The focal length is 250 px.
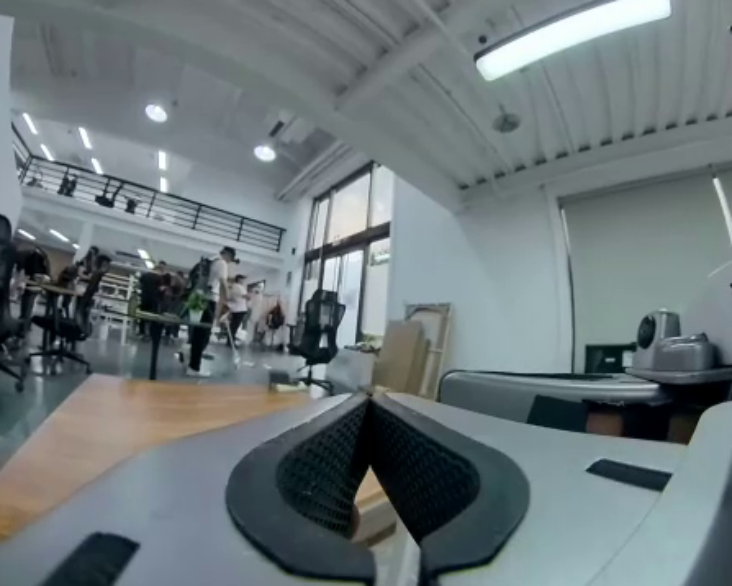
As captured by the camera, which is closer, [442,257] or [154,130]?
[442,257]

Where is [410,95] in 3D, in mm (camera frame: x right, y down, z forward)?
(357, -1561, 1595)

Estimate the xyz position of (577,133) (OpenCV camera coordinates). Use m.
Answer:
(2.007, -1.456, 1.613)

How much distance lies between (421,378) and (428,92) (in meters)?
2.887

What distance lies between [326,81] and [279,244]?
18.908 ft

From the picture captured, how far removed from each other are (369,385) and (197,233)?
18.164 feet

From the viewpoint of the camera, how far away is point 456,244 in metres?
2.977

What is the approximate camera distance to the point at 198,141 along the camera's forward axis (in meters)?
4.796

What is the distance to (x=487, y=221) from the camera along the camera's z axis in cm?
270.4

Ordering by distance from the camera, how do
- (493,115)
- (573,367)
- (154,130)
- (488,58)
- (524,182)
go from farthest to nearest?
(154,130)
(524,182)
(573,367)
(493,115)
(488,58)

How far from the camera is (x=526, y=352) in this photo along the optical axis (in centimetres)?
220.0

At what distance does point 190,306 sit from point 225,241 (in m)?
4.883

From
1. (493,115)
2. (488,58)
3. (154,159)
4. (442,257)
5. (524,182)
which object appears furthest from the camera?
(154,159)

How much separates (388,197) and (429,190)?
2.058 metres

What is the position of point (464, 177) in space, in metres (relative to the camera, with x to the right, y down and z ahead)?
(1.180, -1.363, 2.638)

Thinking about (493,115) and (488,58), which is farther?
(493,115)

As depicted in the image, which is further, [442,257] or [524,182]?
[442,257]

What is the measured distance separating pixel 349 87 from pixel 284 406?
2.153 meters

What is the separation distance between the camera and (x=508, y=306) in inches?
94.88

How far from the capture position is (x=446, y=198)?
8.922ft

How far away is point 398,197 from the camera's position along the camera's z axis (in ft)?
12.632

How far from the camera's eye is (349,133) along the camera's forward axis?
1801mm

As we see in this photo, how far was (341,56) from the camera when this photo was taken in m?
1.300
